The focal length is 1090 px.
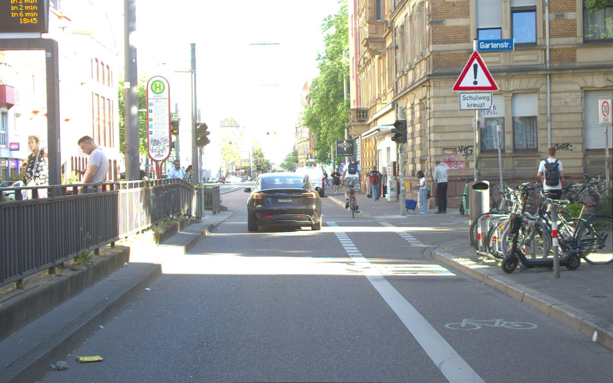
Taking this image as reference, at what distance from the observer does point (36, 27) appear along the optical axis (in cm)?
1253

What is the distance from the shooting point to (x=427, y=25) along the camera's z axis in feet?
139

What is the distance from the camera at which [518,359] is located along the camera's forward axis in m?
8.93

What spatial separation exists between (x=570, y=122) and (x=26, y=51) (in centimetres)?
2793

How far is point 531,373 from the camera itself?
27.1 ft

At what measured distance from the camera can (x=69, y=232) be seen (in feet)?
39.8

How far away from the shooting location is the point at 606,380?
8037 mm

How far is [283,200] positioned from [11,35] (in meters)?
13.9

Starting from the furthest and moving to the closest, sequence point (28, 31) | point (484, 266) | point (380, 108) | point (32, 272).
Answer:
point (380, 108)
point (484, 266)
point (28, 31)
point (32, 272)

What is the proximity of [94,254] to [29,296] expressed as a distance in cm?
309

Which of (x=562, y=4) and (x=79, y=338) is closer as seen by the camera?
(x=79, y=338)

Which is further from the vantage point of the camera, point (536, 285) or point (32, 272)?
point (536, 285)

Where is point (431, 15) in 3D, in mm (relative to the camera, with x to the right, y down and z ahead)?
(4809, -6474, 41329)

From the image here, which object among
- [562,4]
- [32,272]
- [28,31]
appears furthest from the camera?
[562,4]

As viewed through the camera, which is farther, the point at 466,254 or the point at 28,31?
the point at 466,254

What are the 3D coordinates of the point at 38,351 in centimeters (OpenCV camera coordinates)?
(-209, 128, 859)

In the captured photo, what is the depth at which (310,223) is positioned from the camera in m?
26.3

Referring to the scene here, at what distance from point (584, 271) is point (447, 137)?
23919 millimetres

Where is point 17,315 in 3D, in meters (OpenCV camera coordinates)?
(-2.42, 1.07, 9.22)

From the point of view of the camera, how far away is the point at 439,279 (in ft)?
51.1

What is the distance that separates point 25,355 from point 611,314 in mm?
5583

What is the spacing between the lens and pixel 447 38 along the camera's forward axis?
38.7 meters

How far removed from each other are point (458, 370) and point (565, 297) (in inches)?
168
